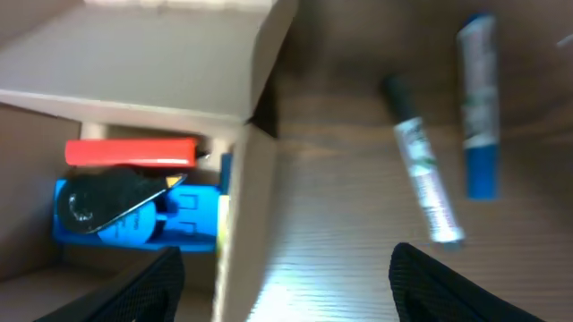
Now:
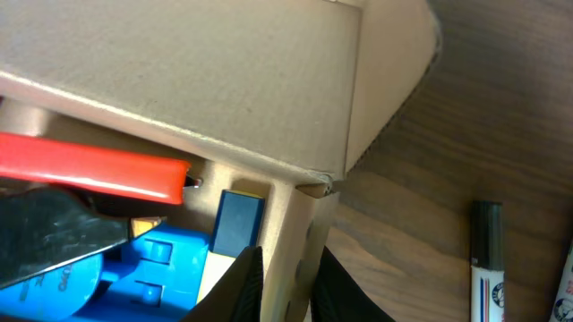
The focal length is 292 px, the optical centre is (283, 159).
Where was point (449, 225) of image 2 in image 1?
[371, 106]
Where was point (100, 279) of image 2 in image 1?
[156, 219]
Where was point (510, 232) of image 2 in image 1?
[418, 93]
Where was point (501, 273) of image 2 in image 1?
[414, 119]
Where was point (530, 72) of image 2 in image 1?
out of view
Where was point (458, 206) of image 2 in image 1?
[373, 90]
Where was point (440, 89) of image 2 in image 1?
[330, 16]
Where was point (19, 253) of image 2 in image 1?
[107, 211]
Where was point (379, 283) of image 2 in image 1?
[336, 164]
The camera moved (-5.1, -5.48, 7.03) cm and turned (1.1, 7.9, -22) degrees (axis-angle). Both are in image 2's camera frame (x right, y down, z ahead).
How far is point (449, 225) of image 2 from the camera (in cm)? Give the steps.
Same point in image 1: (371, 106)
Lens distortion: small
Corrected for the turn = (371, 106) rotated by (-1.1, -7.9, 22) degrees = (341, 141)
Parallax in x = 341 - 449 = -108 px
Pixels from centre = 341 - 283 = 58 px
Depth = (focal length * move right - pixels from centre * move ahead) / parallax = (292 * (-5.1) - 58 * 7.03) / (-108) = (-1489.2 - 407.74) / (-108) = -1896.94 / (-108) = 17.6 cm
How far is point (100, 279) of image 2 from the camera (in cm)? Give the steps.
Same point in image 1: (156, 219)
Lens distortion: small
Corrected for the turn = (156, 219) rotated by (-1.1, -7.9, 22) degrees = (89, 165)
Parallax in y = 165 - 279 = -114 px
Pixels from centre = 165 - 159 = 6 px
Depth = (focal length * move down - pixels from centre * move ahead) / parallax = (292 * (-5.48) - 6 * 7.03) / (-114) = (-1600.16 - 42.18) / (-114) = -1642.34 / (-114) = 14.4 cm
